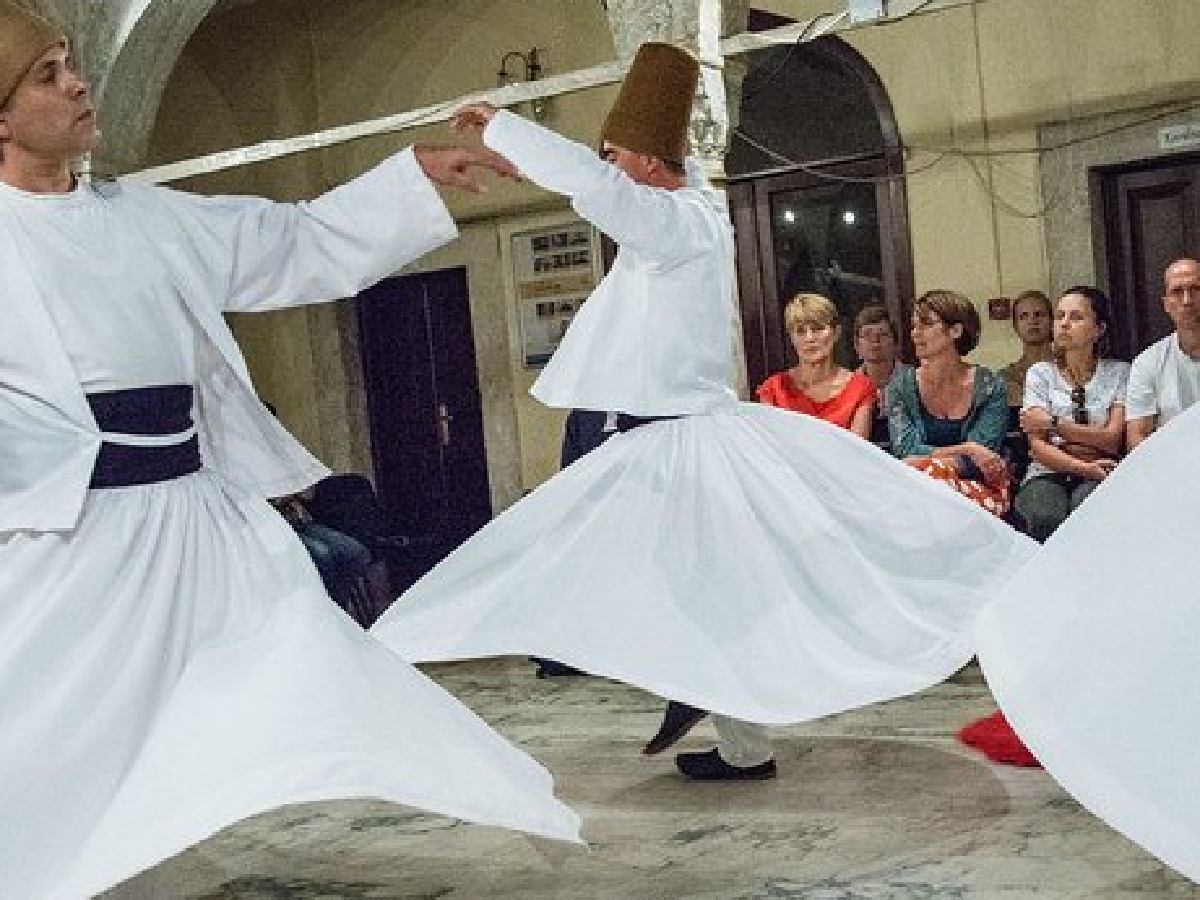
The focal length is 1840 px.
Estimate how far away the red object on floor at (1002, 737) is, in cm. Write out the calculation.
Edges: (990, 712), (1033, 769)
True span ≈ 18.9 cm
Apparent span = √((1033 - 990)² + (769 - 712)²) = 71 px
Depth = focal length · true span / apparent span = 1840 · 18.9 / 71 = 489.8 cm
